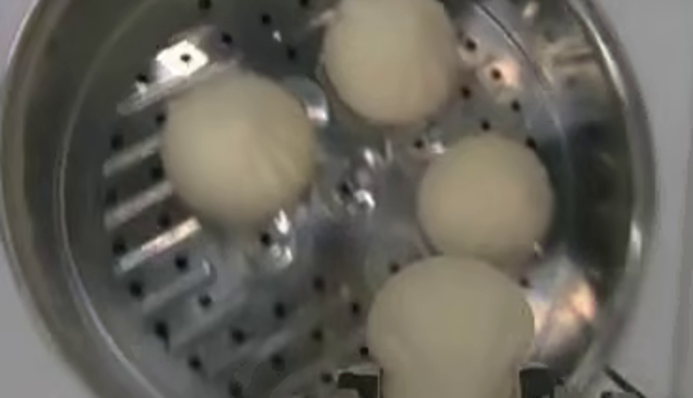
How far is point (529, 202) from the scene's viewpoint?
0.304 meters

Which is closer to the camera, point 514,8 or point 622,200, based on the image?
point 622,200

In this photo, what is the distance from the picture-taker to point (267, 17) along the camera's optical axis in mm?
357

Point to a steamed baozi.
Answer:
(448, 327)

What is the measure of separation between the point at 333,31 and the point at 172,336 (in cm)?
17.2

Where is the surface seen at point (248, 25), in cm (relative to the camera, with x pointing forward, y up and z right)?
(35.4, 9.4, -5.2)

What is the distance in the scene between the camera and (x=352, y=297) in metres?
0.333

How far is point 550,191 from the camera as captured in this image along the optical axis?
0.328 m

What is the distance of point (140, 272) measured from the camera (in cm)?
31.6

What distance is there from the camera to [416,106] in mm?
324

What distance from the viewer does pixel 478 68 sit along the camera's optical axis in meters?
0.366

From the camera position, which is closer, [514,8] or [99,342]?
[99,342]

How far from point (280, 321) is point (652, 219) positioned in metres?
0.196

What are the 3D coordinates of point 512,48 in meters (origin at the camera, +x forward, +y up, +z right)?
(0.359, 0.088, 0.097)

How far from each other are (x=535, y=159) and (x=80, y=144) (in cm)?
22.9

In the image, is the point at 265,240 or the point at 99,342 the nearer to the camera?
the point at 99,342

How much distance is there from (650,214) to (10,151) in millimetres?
285

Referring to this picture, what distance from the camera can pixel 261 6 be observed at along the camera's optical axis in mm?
358
